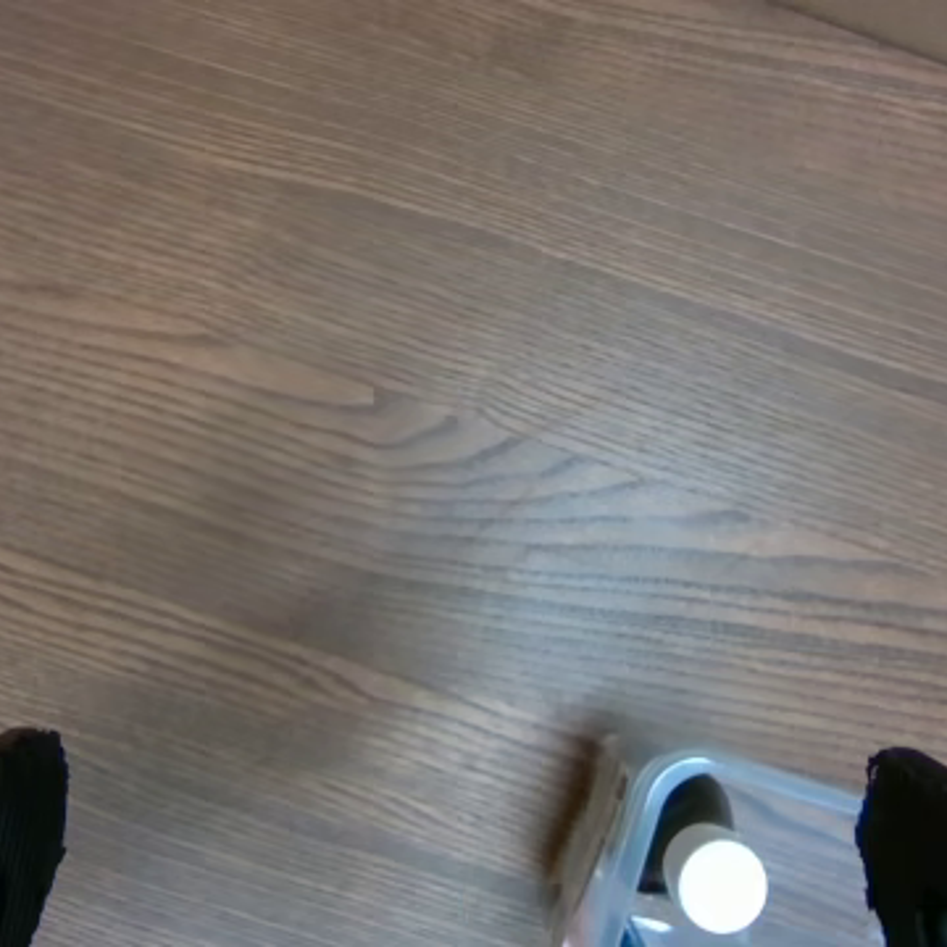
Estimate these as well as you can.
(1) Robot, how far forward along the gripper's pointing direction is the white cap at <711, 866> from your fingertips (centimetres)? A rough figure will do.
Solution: 12
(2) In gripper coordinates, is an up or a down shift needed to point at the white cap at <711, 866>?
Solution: down
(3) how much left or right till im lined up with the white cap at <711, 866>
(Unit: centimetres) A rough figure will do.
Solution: right: 8
